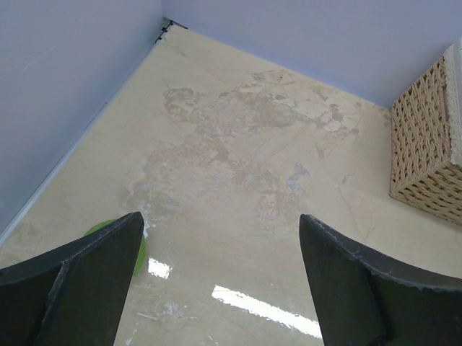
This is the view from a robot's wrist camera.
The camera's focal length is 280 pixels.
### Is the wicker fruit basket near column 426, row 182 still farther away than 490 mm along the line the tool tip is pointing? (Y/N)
N.

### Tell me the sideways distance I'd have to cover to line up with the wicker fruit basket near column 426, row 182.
Right by 31.4 cm.

